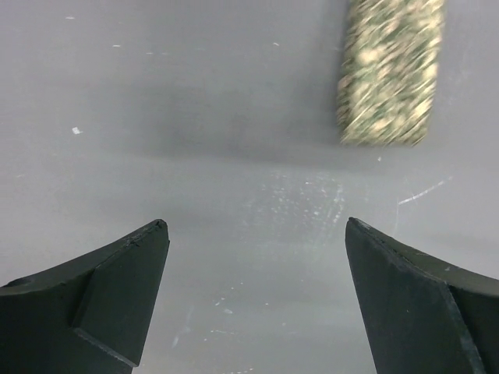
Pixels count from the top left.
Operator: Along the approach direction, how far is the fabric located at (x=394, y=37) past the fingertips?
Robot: Approximately 0.065m
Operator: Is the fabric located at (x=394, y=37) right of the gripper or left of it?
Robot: Right
